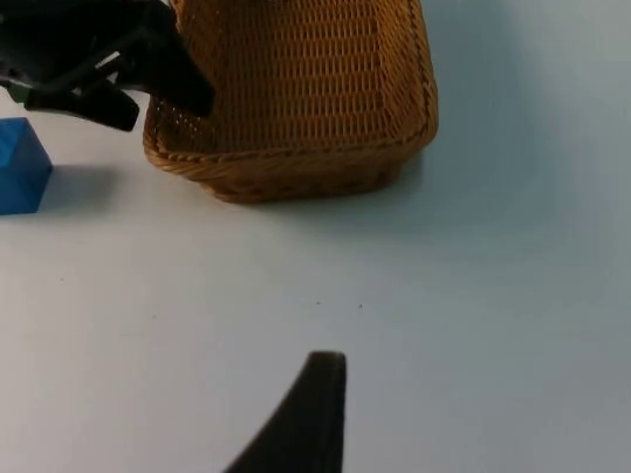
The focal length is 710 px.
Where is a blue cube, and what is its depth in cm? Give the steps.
Location: (25, 159)
Edges: (26, 120), (26, 212)
Span in the image = 212 - 120 = 92 px
Real span ≈ 6.6 cm
Distance from the camera = focal length · real span / span in the image = 710 · 6.6 / 92 = 50.9 cm
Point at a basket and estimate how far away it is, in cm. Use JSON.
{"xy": [300, 22], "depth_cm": 64.0}
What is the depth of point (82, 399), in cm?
42.1
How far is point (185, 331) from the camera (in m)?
0.448
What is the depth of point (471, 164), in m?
0.528
